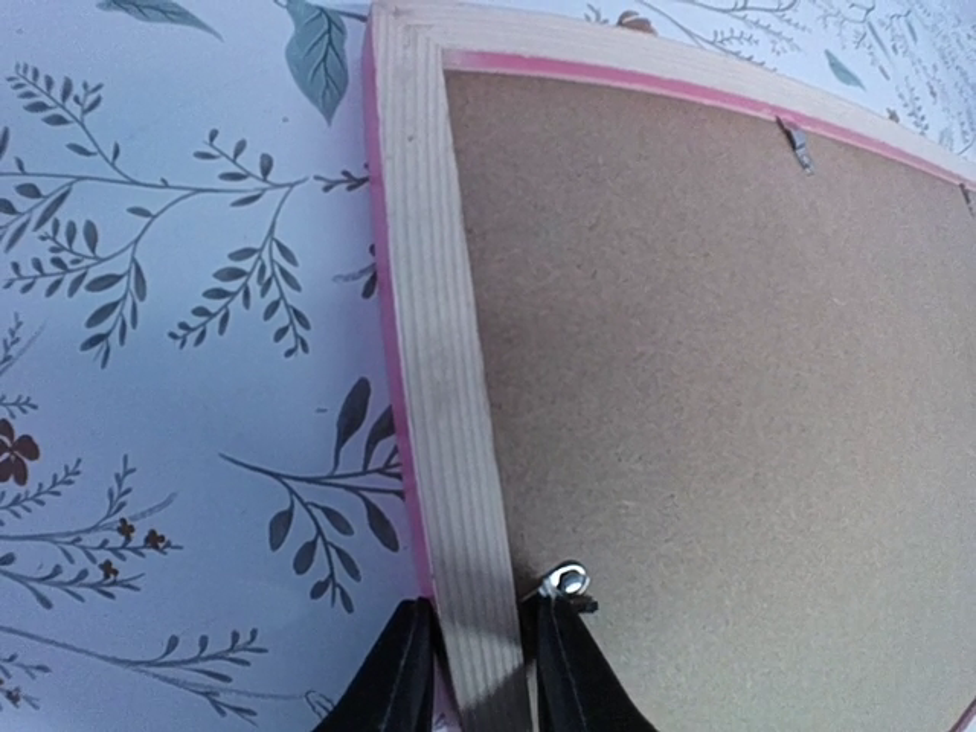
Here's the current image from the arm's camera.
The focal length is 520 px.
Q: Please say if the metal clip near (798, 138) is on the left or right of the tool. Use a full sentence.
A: Aligning the TCP with the metal clip near (798, 138) requires a shift to the right.
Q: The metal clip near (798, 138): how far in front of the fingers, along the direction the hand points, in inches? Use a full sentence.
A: The metal clip near (798, 138) lies ahead of the gripper tips, along the gripper axis, by 3.7 in.
